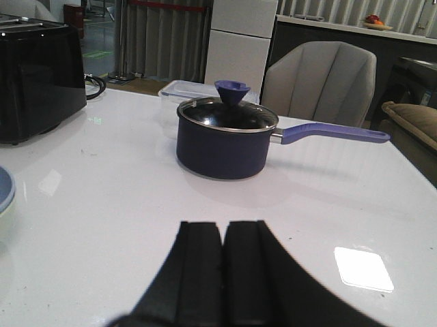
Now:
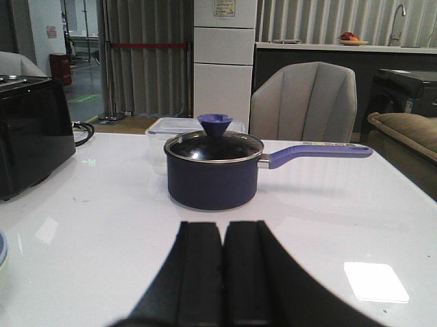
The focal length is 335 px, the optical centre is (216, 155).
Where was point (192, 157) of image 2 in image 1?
[205, 123]
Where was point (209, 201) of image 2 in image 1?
[217, 170]
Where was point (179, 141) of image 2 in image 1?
[193, 105]
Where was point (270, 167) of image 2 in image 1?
[282, 142]
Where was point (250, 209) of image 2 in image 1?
[257, 182]
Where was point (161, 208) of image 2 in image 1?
[168, 170]
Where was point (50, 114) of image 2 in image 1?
[63, 63]
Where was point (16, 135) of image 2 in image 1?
[28, 79]
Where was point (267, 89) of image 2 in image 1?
[284, 64]
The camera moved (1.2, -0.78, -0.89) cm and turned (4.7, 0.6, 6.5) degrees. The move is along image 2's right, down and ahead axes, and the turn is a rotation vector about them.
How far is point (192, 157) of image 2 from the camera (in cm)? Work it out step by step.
In image 1: (205, 123)
Lens distortion: small
With the camera's turn undone = (205, 123) rotated by (-4.7, -0.6, -6.5) degrees = (200, 152)
Parallax in x = 200 − 192 = 8 px, too small to triangulate
Depth by eye ≈ 53.0 cm
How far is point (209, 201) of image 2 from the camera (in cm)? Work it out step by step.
In image 1: (217, 170)
Lens distortion: small
With the camera's turn undone = (217, 170) rotated by (-4.7, -0.6, -6.5) degrees = (217, 198)
Parallax in x = 217 − 209 = 8 px, too small to triangulate
Depth by eye ≈ 54.0 cm
